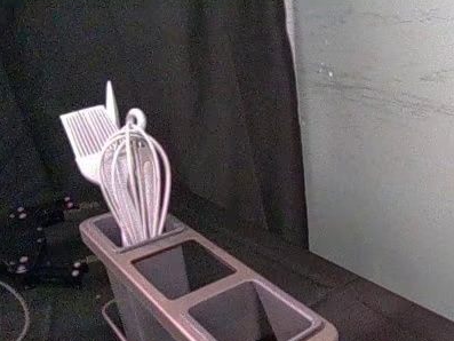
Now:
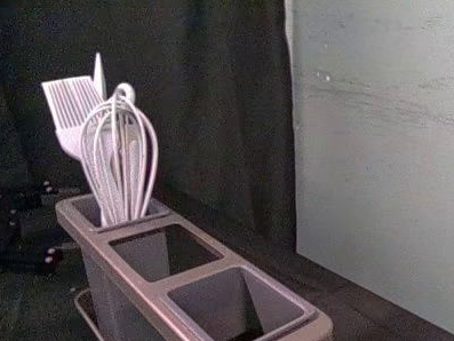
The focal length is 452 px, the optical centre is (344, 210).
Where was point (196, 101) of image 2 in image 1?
[202, 103]
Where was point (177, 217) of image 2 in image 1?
[192, 233]
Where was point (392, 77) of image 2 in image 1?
[394, 70]
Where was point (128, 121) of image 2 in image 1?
[141, 145]
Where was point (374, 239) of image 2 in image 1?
[383, 230]
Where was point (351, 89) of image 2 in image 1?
[354, 84]
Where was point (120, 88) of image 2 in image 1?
[132, 114]
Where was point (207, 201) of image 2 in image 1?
[219, 200]
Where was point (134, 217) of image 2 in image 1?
[152, 235]
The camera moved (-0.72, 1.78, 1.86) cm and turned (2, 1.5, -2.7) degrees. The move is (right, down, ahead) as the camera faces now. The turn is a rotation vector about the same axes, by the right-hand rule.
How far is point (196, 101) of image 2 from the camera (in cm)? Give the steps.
Same point in image 1: (202, 103)
Lens distortion: small
Without the rotation = (202, 103) rotated by (-2, -1.5, 2.7) degrees = (195, 112)
Parallax in y = 112 - 101 = 11 px
Pixels from centre = 112 - 210 = -98 px
Depth = (focal length × move down - pixels from centre × move ahead) / parallax = (452 × 1.78 - (-98) × 1.86) / 11 = (804.56 - (-182.28)) / 11 = 986.84 / 11 = 89.7 cm
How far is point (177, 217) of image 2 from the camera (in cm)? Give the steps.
Same point in image 1: (192, 233)
Lens distortion: small
Without the rotation = (192, 233) rotated by (-2, -1.5, 2.7) degrees = (177, 242)
Parallax in y = 242 - 217 = 25 px
Pixels from centre = 242 - 210 = 32 px
Depth = (focal length × move down - pixels from centre × move ahead) / parallax = (452 × 1.78 - 32 × 1.86) / 25 = (804.56 - 59.52) / 25 = 745.04 / 25 = 29.8 cm
